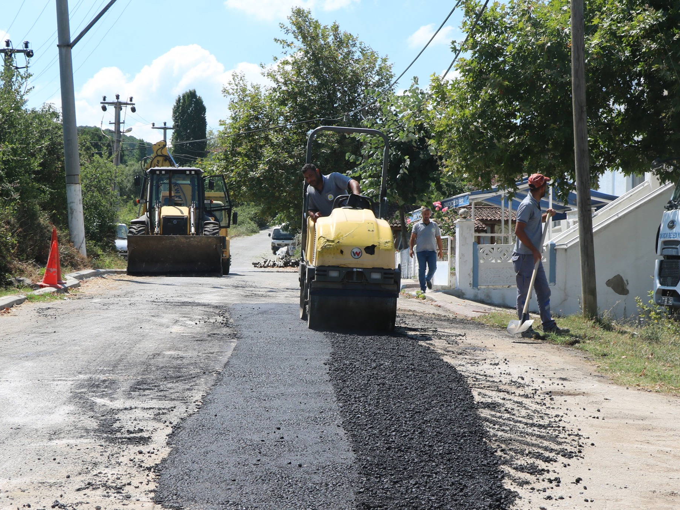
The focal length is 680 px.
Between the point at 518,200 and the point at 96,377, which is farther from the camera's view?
the point at 518,200

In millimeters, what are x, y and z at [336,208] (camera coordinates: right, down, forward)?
(-44, -562, 8196)

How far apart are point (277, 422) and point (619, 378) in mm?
3615

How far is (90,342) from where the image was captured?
7.11m

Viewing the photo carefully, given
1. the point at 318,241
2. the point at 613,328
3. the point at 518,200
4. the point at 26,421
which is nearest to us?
the point at 26,421

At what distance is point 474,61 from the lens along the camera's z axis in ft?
38.4

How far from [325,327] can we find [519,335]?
2647 mm

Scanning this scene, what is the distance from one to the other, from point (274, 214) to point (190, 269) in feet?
53.3

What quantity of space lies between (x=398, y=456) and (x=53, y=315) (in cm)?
662

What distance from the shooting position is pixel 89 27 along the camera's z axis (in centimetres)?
1520

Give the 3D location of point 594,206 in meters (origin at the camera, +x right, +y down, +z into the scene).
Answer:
(7.60, -1.45, 20.54)

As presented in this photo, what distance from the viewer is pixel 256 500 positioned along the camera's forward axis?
3.41m

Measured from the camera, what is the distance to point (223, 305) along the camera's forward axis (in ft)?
34.1

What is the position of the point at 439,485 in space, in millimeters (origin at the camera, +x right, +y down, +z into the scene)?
(529, 1226, 3638)

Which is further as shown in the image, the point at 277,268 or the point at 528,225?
the point at 277,268

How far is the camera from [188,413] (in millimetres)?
4766

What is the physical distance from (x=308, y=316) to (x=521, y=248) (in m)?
2.91

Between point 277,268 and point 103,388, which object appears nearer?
point 103,388

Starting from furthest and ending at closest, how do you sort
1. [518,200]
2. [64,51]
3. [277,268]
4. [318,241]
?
[277,268] → [518,200] → [64,51] → [318,241]

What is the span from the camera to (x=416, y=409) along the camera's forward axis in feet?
16.2

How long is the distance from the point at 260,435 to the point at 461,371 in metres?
2.61

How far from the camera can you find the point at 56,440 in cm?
418

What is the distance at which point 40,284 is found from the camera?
11938mm
